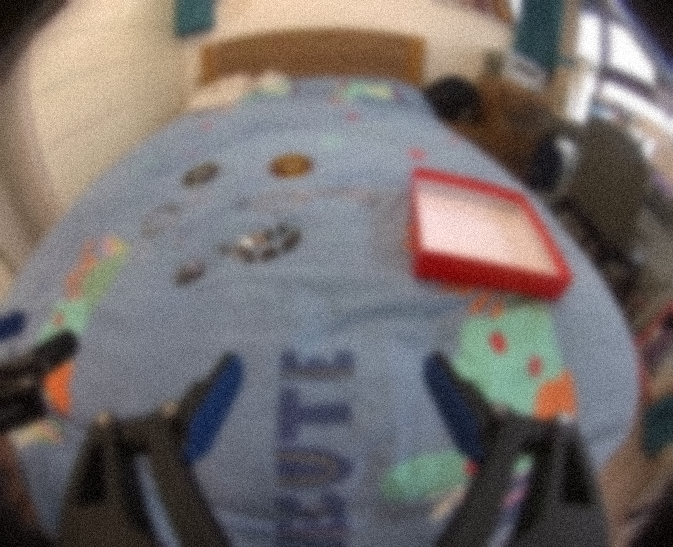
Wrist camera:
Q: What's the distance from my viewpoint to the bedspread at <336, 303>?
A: About 238 mm.
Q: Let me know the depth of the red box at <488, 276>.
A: The red box at <488, 276> sits about 237 mm away.
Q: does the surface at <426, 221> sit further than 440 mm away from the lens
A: no
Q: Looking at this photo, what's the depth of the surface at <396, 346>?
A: It's 211 mm away.
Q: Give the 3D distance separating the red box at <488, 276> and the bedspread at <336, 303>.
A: Around 162 mm, point to point.
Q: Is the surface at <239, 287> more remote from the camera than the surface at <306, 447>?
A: yes
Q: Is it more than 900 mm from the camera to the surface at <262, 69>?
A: yes
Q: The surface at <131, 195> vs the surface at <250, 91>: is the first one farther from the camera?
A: no
